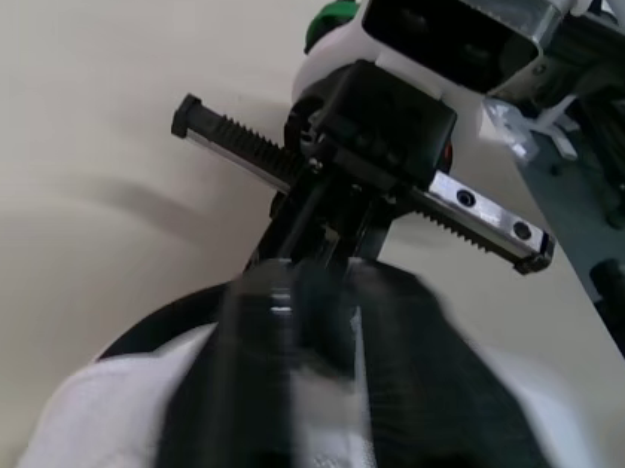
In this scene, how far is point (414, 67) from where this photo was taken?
17.1 centimetres

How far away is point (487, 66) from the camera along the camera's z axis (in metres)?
0.149

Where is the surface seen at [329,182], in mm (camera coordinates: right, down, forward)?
(5, -15, 173)

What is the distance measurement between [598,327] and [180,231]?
19.9cm

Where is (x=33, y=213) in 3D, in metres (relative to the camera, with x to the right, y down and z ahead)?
(-0.088, -0.006, 0.177)

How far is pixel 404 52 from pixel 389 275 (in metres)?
0.094

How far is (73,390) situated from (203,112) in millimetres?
108

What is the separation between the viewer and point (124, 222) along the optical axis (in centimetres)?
19.2

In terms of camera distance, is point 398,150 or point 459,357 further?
point 398,150

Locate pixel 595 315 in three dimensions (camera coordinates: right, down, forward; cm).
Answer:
(13.3, 3.9, 28.4)

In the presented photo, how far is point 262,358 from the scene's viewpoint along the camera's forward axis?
0.071 metres

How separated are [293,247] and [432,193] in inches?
1.73

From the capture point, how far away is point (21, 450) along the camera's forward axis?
133mm

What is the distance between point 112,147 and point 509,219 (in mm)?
139

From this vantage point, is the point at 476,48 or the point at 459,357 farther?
the point at 476,48

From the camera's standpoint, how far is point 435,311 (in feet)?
0.260

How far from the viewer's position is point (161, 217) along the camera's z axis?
0.200m

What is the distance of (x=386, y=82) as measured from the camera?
0.567ft

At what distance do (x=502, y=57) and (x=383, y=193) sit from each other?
0.050m

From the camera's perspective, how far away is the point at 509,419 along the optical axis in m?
0.067
